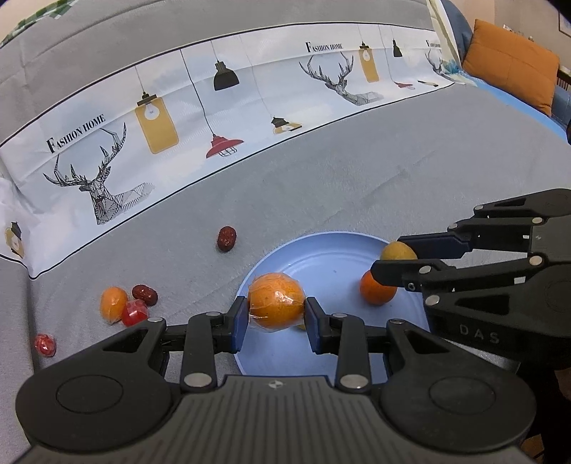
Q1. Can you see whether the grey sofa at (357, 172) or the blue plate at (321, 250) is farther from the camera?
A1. grey sofa

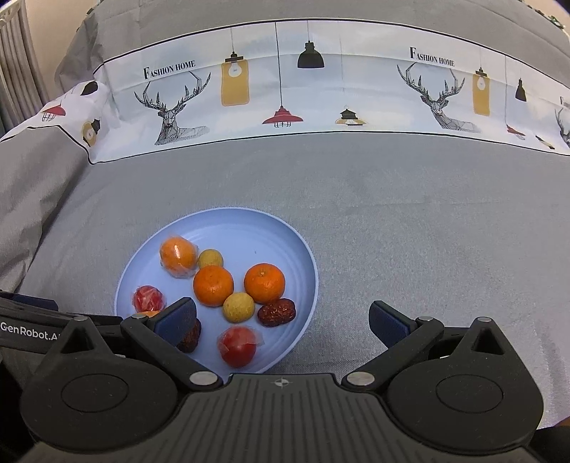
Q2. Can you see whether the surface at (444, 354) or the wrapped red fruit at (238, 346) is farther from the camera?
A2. wrapped red fruit at (238, 346)

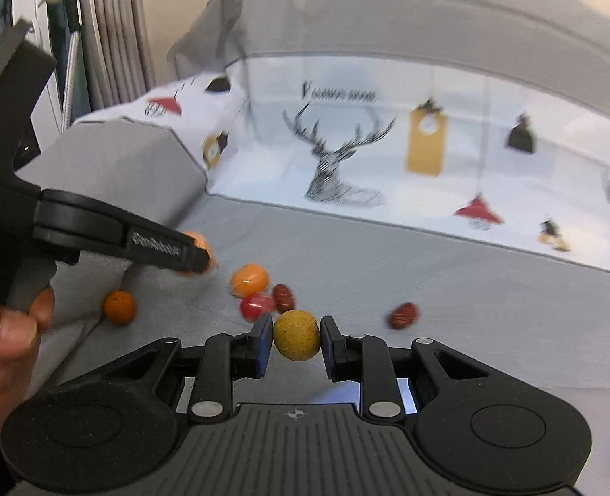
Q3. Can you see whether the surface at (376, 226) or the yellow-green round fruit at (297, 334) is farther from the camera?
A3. surface at (376, 226)

